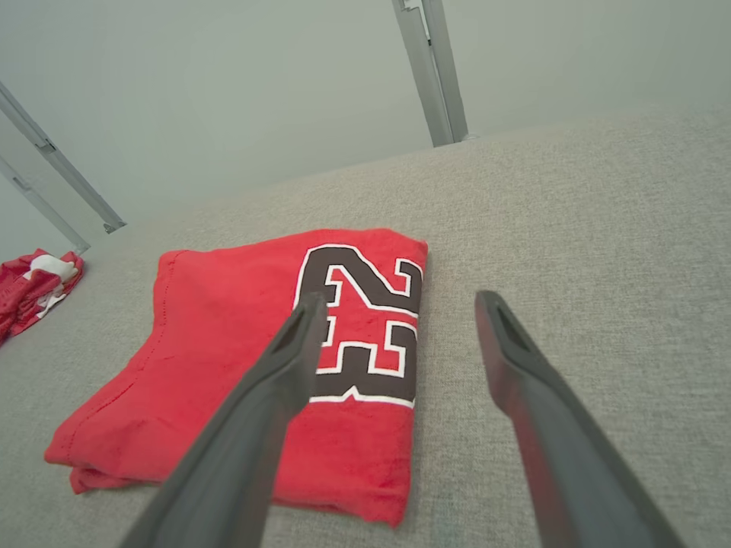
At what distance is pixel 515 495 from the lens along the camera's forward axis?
14.6cm

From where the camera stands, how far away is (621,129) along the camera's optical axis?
302mm

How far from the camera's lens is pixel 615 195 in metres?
0.238

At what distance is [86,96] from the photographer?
88.6 centimetres

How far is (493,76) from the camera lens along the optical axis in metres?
0.621

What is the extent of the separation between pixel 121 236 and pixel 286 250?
0.459 metres

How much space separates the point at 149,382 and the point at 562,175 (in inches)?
12.77

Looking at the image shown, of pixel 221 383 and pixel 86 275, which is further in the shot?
pixel 86 275

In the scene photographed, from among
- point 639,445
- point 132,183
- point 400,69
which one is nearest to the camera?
point 639,445

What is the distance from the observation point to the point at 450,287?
0.761 feet

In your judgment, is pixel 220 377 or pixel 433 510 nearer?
pixel 433 510

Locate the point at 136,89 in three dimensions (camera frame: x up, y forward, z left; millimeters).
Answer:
(403, 832, 498)

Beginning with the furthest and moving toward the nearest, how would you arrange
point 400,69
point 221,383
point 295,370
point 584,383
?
point 400,69, point 221,383, point 584,383, point 295,370

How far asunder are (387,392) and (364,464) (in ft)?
0.103

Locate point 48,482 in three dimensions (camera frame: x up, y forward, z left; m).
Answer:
(-0.143, 0.262, 0.218)

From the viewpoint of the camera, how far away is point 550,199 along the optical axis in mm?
260

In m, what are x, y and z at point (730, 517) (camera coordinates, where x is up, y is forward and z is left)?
(-0.083, 0.115, -0.124)

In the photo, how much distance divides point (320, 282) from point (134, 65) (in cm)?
85.8

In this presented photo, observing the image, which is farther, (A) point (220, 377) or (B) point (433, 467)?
(A) point (220, 377)

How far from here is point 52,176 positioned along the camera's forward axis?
104.2cm

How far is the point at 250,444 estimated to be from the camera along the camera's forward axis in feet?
0.214

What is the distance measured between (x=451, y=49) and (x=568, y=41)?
18.2 centimetres

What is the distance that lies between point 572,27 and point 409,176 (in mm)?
422
